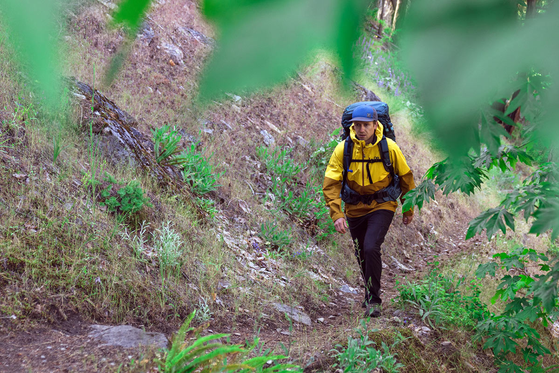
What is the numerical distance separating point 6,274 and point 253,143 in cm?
482

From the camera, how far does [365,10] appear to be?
0.82 metres

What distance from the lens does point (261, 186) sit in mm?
6824

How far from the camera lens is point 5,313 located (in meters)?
2.91

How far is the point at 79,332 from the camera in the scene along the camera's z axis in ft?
9.84

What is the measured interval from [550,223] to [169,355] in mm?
1970

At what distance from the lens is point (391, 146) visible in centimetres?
402

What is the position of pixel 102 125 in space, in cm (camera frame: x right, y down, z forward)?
(-203, -70, 479)

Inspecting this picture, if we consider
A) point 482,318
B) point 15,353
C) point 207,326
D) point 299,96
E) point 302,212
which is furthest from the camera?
point 302,212

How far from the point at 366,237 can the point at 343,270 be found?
199cm

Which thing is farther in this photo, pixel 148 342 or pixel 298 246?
pixel 298 246

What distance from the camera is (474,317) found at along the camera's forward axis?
14.0ft

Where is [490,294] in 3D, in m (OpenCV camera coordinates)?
(2.83, 1.45, 5.57)

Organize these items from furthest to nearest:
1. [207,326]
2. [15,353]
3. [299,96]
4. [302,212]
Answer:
1. [302,212]
2. [207,326]
3. [15,353]
4. [299,96]

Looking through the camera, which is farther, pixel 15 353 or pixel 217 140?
pixel 217 140

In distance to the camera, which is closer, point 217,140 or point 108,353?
point 108,353

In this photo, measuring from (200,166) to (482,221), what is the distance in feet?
13.4

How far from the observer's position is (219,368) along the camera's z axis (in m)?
2.31

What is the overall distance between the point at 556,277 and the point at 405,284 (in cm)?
320

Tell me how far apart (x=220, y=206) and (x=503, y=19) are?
5.32 metres

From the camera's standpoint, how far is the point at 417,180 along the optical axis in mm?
10117

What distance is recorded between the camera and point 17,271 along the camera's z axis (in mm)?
3166

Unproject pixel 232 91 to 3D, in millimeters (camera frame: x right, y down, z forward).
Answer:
(-94, -190, 835)
